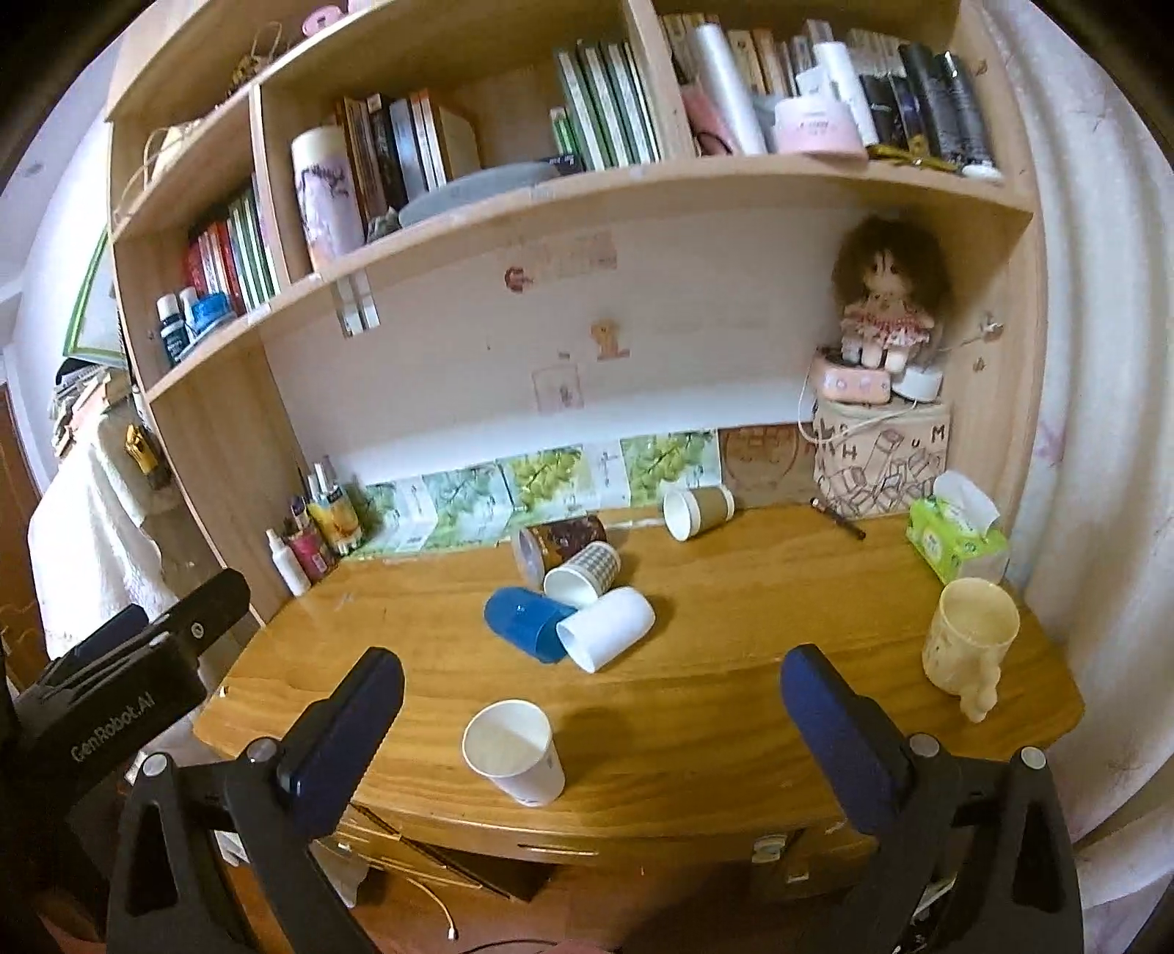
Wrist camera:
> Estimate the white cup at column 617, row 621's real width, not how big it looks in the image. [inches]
About 2 inches
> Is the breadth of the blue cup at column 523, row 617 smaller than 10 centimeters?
Yes
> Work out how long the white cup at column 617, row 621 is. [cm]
About 10 centimeters
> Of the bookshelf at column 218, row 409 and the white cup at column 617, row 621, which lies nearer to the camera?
The white cup
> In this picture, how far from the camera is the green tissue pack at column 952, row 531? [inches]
About 16 inches
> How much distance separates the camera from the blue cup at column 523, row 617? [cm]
About 48 centimeters
